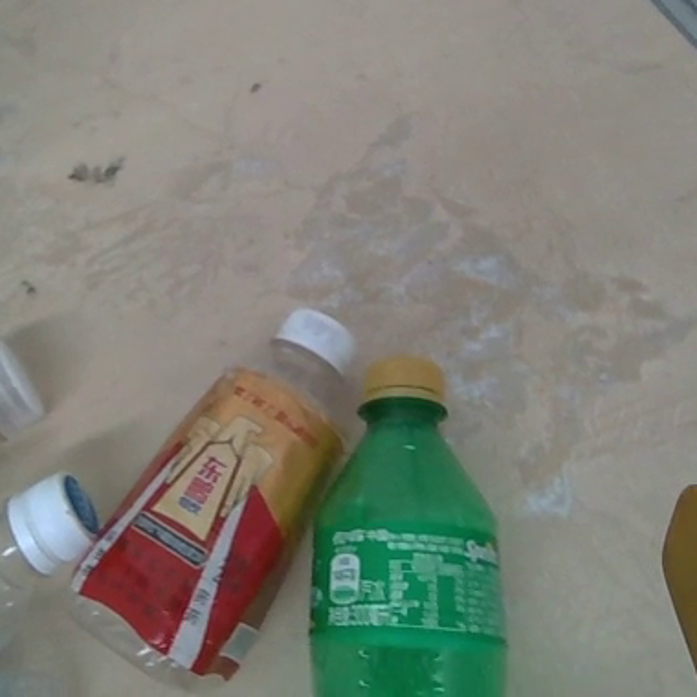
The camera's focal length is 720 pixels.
1. Tell me if the red-labelled bottle would slide into a 0.03 meters opening without touching the sides.
Nope
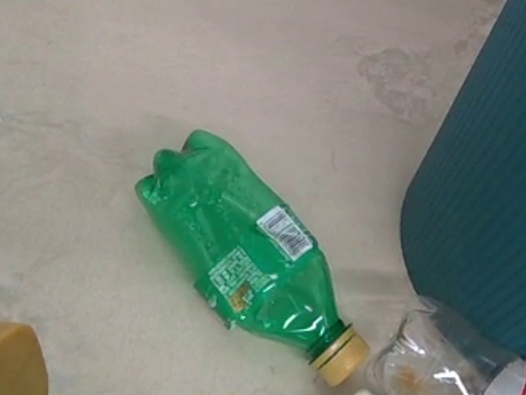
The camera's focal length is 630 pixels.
2. Tell me if the green bottle would slide into a 0.15 meters opening without touching the sides.
Yep
